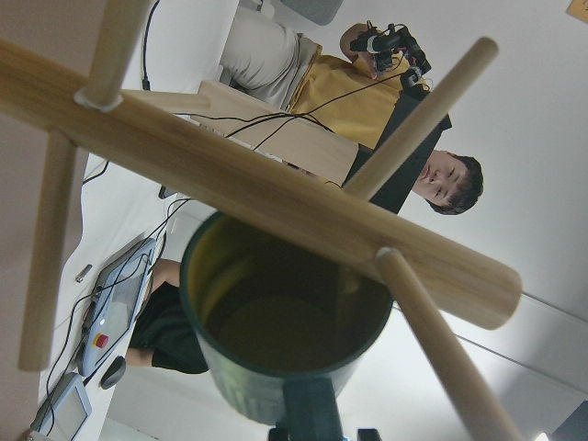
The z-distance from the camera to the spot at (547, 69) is 7 ft.
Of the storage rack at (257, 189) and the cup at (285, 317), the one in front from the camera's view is the storage rack.
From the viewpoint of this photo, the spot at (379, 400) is 9 ft away.
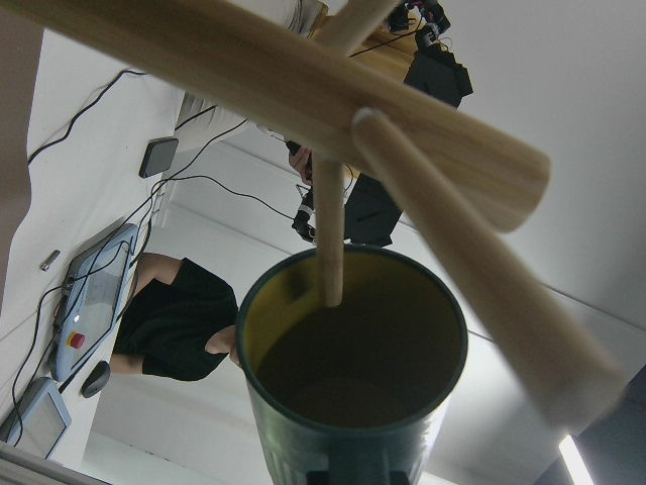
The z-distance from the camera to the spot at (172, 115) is 3 ft.
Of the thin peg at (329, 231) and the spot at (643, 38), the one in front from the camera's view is the thin peg at (329, 231).
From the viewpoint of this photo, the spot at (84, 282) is 3 ft away.
